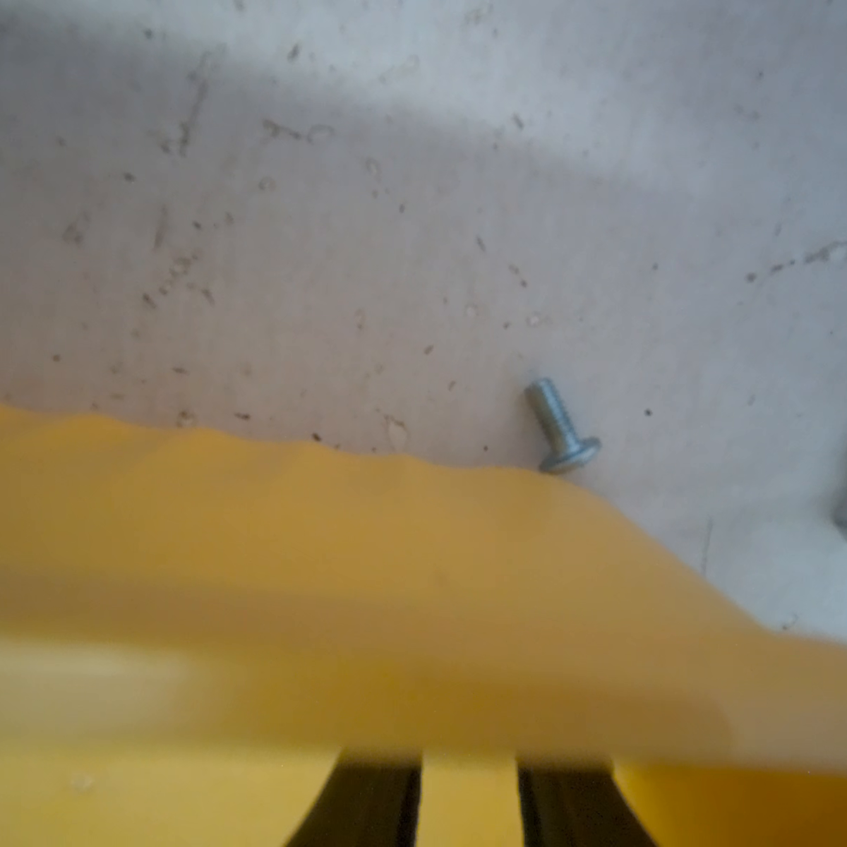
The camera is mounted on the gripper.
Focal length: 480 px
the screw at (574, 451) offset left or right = right by 2.0 centimetres
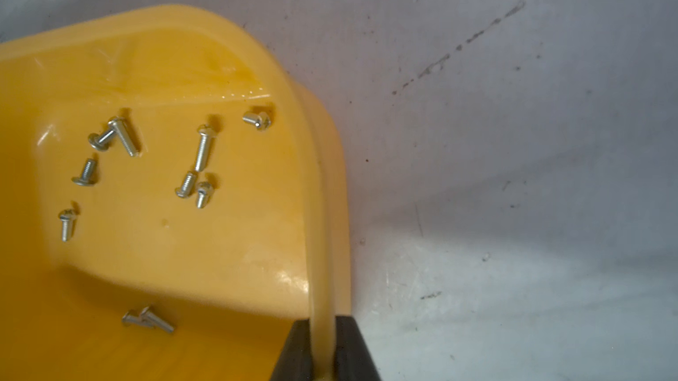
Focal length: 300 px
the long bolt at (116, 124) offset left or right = left by 12.3 centimetres
